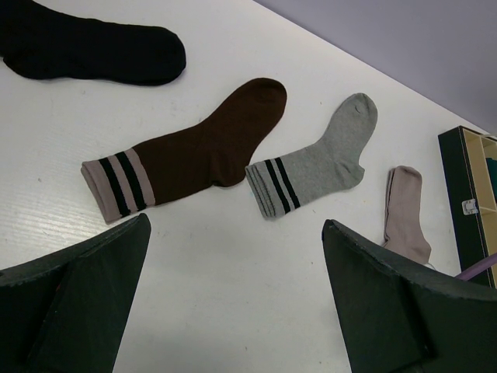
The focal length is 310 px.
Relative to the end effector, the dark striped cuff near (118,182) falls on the left.
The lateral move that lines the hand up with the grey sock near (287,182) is 0.061m to the right.
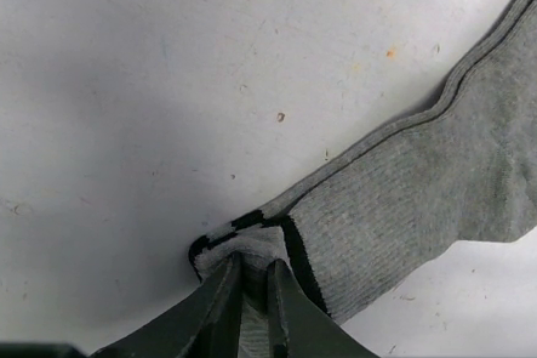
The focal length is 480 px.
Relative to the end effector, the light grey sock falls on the right.
